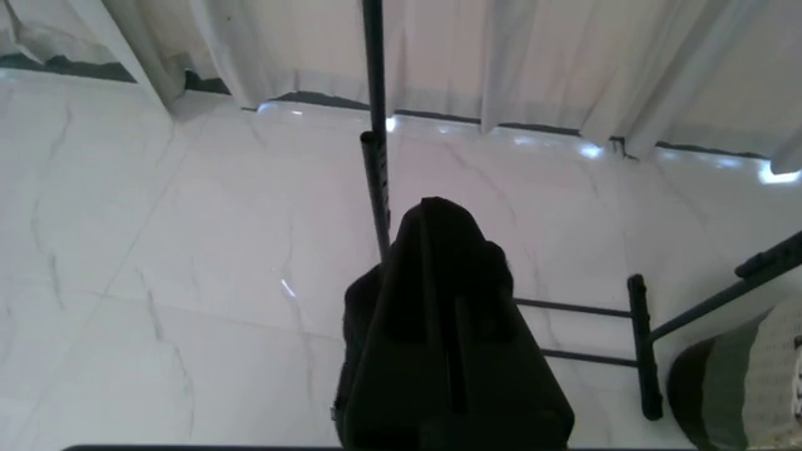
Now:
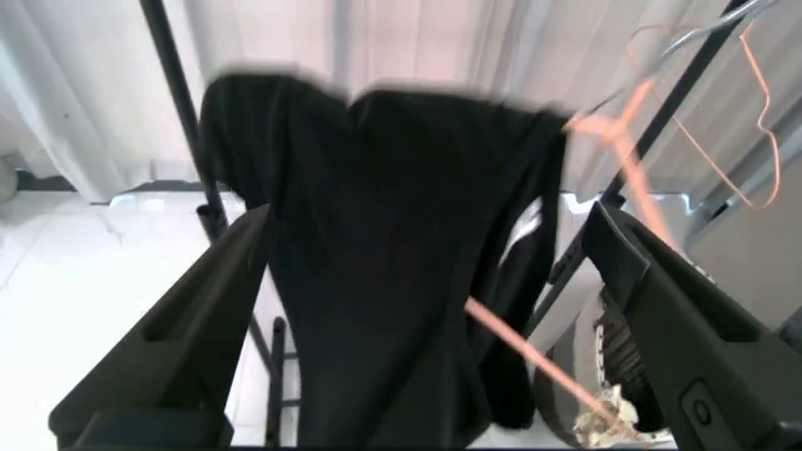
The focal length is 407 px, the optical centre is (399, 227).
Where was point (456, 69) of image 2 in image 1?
out of view
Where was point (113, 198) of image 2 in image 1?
[260, 105]
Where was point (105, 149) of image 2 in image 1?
[258, 56]
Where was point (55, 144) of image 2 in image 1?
[218, 47]
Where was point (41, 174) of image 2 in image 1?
[204, 76]
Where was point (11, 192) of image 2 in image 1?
[180, 90]
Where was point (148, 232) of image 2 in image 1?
[288, 143]
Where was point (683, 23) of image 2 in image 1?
out of view
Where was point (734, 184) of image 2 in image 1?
out of view
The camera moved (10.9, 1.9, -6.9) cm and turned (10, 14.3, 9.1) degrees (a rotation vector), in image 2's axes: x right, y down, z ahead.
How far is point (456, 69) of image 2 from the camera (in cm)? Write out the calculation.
Match in image 1: out of view, so can't triangulate
Depth ≈ 135.3 cm
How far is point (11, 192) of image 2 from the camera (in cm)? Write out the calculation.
Match in image 1: (180, 90)
Lens distortion: small
Without the rotation = (180, 90) rotated by (-10, -14.3, -9.1) degrees = (20, 197)
Disparity in x = 20 − 11 = 9 px, too small to triangulate
Depth ≈ 149.4 cm
